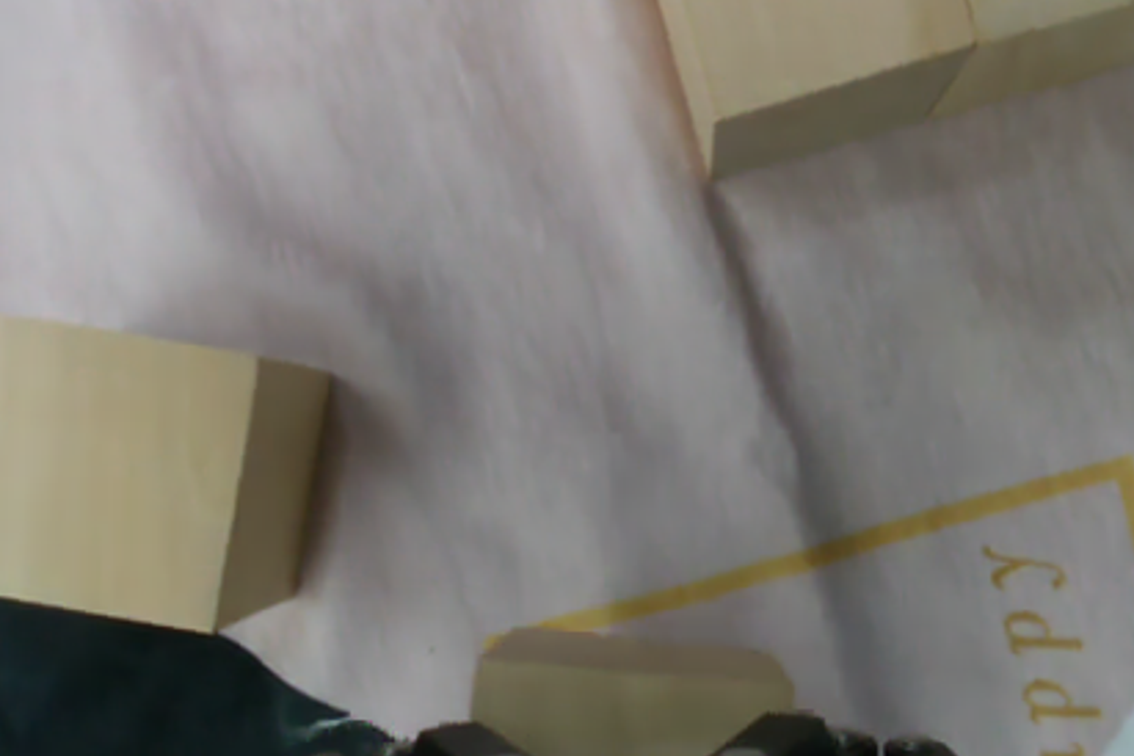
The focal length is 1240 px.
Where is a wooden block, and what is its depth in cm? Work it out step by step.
Position in the image: (131, 522)
Edge pixels: (116, 617), (164, 342)
Apparent size = sqrt((164 - 116)^2 + (617 - 342)^2) = 279 px
Real size ≈ 5.9 cm
Depth = focal length * real size / apparent size = 1240 * 5.9 / 279 = 26.2 cm
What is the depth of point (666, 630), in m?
0.320
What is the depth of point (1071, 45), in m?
0.287
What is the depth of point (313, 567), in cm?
32.2
